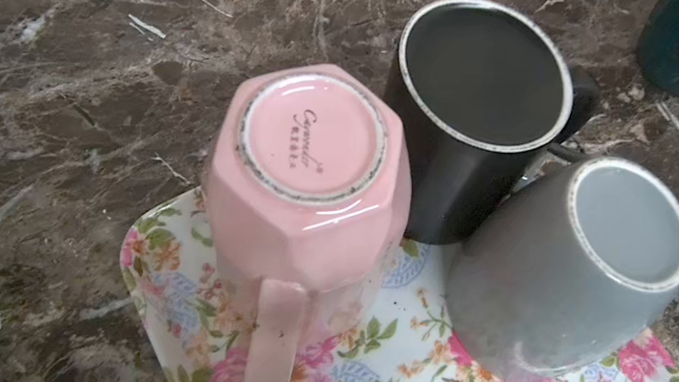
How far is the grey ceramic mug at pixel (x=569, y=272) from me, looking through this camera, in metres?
0.174 metres

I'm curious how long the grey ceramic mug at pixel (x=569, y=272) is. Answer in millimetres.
115 millimetres

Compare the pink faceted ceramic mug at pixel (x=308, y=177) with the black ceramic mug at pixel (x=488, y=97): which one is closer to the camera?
The pink faceted ceramic mug

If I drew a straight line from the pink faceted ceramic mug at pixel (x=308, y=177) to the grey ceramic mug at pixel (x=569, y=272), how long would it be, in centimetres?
9.8 centimetres

